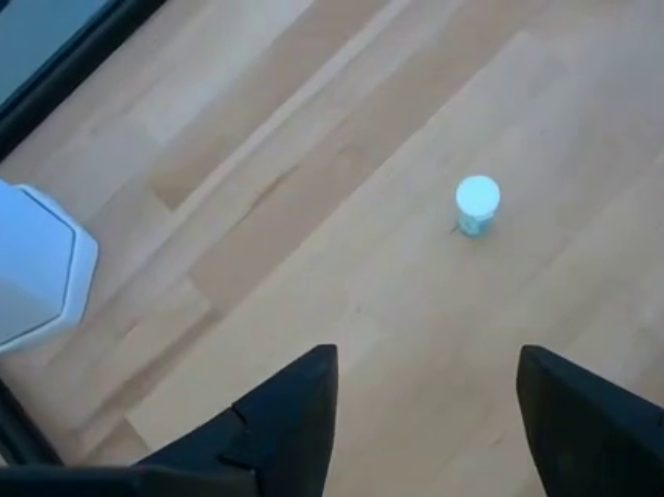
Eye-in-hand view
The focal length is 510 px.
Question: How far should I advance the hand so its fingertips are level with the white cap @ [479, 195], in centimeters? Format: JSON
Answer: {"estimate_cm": 21.9}

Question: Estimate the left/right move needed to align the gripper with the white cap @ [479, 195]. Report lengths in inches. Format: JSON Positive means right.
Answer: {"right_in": 2.0}

